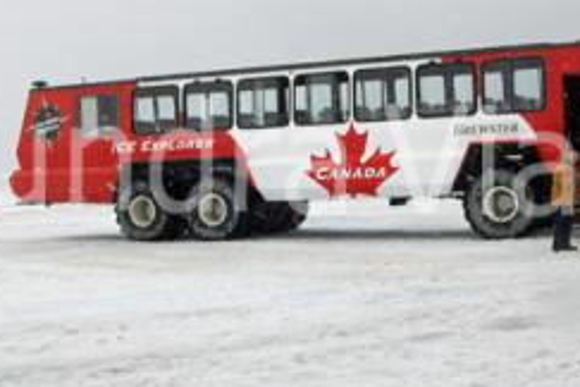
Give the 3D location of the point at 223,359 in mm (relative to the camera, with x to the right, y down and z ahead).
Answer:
(-571, 1423, 8041)

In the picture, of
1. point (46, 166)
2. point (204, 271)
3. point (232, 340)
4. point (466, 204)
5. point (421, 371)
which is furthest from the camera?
point (46, 166)

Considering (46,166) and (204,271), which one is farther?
(46,166)

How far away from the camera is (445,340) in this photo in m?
8.42

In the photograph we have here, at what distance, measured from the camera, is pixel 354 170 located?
17996mm

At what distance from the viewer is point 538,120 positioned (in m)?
16.5

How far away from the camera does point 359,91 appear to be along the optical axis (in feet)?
59.1

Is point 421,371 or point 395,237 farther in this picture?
point 395,237

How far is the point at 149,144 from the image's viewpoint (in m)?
19.7

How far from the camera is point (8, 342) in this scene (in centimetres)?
931

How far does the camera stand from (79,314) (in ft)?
35.4

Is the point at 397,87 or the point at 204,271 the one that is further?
the point at 397,87

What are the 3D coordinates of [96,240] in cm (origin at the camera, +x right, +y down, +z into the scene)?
(-428, 102, 2077)

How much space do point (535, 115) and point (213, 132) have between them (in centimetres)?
657

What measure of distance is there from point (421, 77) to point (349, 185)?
2.49 m

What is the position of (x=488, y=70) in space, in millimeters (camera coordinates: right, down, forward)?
(3665, -2276, 16980)

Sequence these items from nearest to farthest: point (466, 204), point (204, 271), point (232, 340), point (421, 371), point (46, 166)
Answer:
point (421, 371) → point (232, 340) → point (204, 271) → point (466, 204) → point (46, 166)

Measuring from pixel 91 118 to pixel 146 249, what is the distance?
3832 millimetres

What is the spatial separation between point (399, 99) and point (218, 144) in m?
3.92

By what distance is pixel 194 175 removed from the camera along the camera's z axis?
1958cm

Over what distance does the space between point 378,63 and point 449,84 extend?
149cm

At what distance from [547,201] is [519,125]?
1.58 metres

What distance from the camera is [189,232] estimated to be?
20703mm
